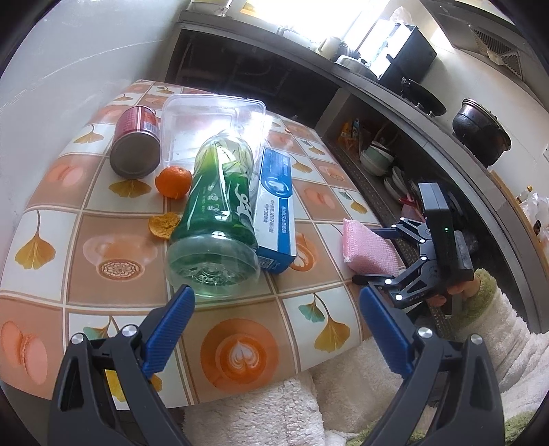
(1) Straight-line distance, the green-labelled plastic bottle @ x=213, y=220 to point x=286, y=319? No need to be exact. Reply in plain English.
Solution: Going straight from the green-labelled plastic bottle @ x=213, y=220 to point x=286, y=319 covers 11 centimeters.
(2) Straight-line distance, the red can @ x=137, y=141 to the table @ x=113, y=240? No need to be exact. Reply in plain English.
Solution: Going straight from the red can @ x=137, y=141 to the table @ x=113, y=240 covers 11 centimeters.
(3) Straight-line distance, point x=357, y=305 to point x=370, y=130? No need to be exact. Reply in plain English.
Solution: Going straight from point x=357, y=305 to point x=370, y=130 covers 126 centimeters.
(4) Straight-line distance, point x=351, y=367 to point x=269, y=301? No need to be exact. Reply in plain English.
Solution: Going straight from point x=351, y=367 to point x=269, y=301 covers 14 centimeters.
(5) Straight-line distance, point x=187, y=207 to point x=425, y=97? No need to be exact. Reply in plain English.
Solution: Going straight from point x=187, y=207 to point x=425, y=97 covers 116 centimeters.
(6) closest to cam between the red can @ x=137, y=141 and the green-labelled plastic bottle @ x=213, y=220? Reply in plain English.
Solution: Comparing the red can @ x=137, y=141 and the green-labelled plastic bottle @ x=213, y=220, the smaller distance from the camera belongs to the green-labelled plastic bottle.
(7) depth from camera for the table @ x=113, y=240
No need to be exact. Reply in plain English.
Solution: The depth at the table @ x=113, y=240 is 15 centimeters.
